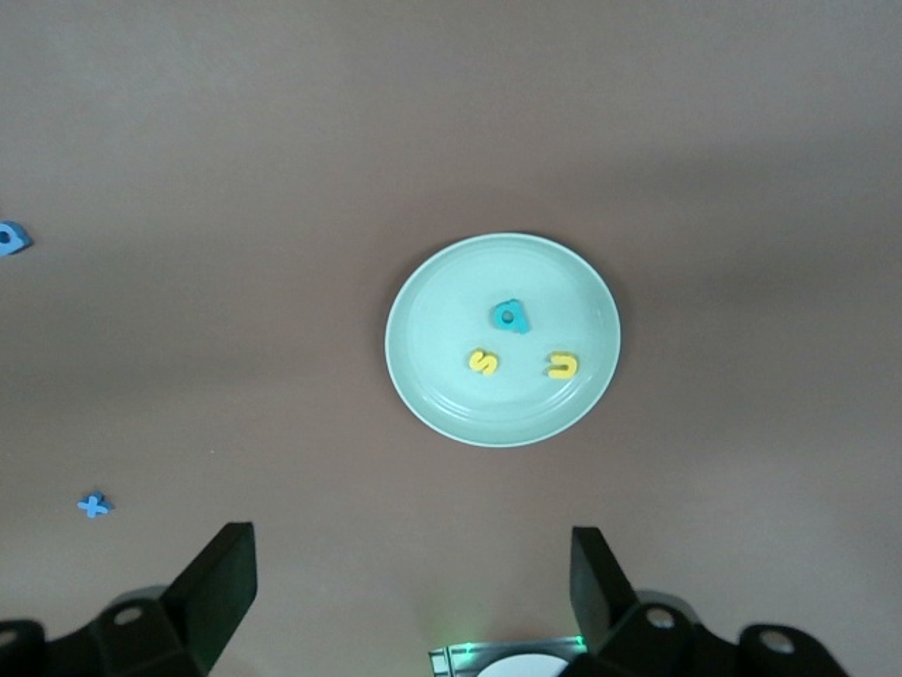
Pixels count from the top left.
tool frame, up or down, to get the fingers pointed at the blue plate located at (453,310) up
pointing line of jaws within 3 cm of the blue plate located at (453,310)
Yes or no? no
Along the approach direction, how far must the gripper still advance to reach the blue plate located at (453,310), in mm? 312
